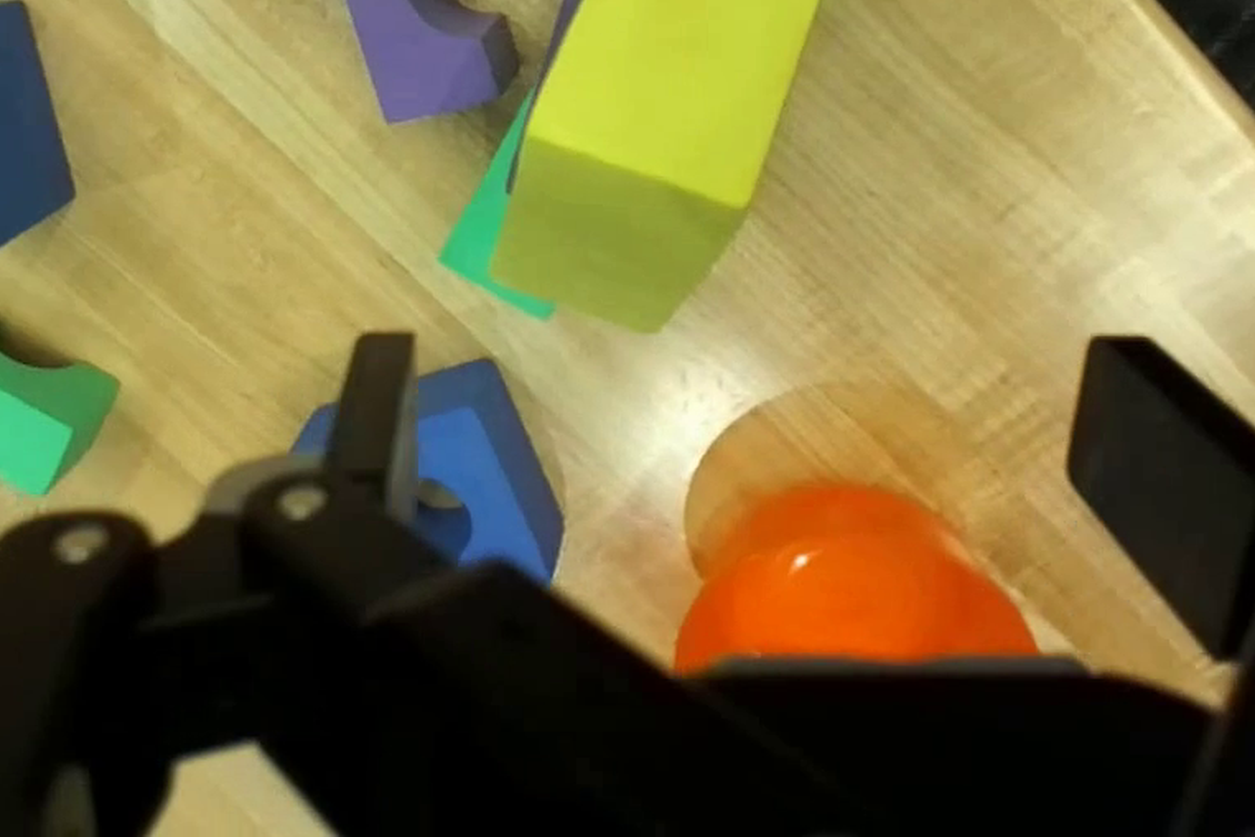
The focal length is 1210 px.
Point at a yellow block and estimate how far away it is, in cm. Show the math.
Position in the image: (681, 51)
Endpoints: (568, 30), (782, 105)
Size in the image = sqrt((782 - 568)^2 + (105 - 30)^2) = 227 px
Actual size: about 3.7 cm
Distance from the camera = focal length * actual size / size in the image = 1210 * 3.7 / 227 = 19.7 cm
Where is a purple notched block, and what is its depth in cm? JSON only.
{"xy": [438, 48], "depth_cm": 36.1}
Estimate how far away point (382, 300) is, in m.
0.439
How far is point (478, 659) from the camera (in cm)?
8.6
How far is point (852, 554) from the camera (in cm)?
38.9
